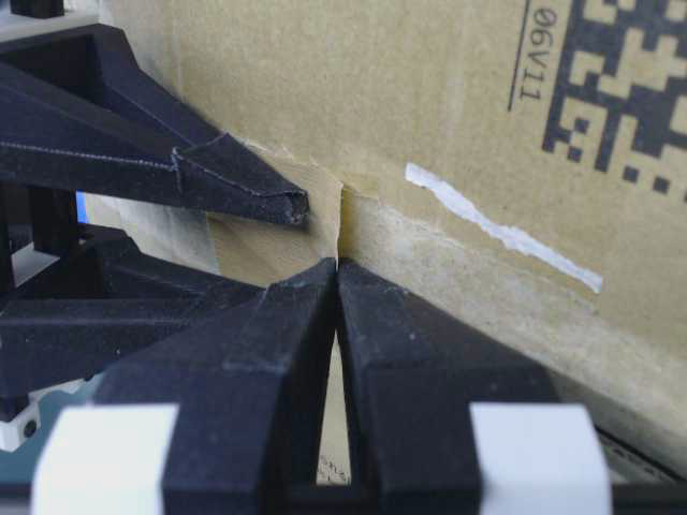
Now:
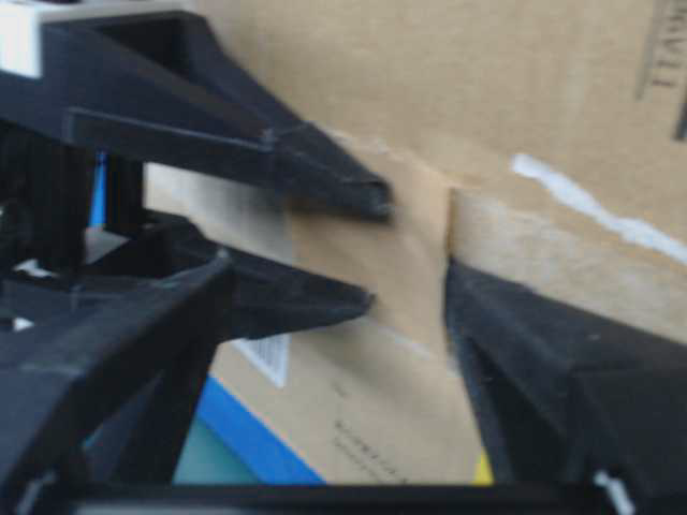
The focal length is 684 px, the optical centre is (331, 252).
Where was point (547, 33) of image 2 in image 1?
[427, 46]
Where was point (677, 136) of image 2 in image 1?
[544, 146]
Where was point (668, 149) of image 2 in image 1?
[537, 159]
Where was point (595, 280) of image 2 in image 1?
[482, 286]
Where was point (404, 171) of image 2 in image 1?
[309, 179]
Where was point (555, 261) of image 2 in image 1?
[447, 267]
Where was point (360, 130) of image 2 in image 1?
[269, 138]
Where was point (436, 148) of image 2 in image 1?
[337, 157]
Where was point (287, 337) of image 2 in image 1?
hidden
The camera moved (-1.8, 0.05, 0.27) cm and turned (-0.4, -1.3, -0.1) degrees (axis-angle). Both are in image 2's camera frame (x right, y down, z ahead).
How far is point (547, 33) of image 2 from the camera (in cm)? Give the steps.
Match in image 1: (427, 46)
Lens distortion: small
With the camera's turn undone = (427, 46) rotated by (0.4, 1.3, 0.1) degrees = (443, 40)
Shift in x = 443 − 547 = -104 px
Pixels from centre = 443 − 331 = 112 px
Depth = (focal length × move right − pixels from centre × move ahead) / shift = (684 × (-1.8) − 112 × 0.27) / (-104) = (-1231.2 − 30.24) / (-104) = -1261.44 / (-104) = 12.1 cm
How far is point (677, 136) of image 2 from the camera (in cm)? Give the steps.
Match in image 1: (544, 146)
Lens distortion: small
With the camera's turn undone = (544, 146) rotated by (0.4, 1.3, 0.1) degrees = (562, 141)
Shift in x = 562 − 677 = -115 px
Pixels from centre = 562 − 331 = 231 px
Depth = (focal length × move right − pixels from centre × move ahead) / shift = (684 × (-1.8) − 231 × 0.27) / (-115) = (-1231.2 − 62.37) / (-115) = -1293.57 / (-115) = 11.2 cm
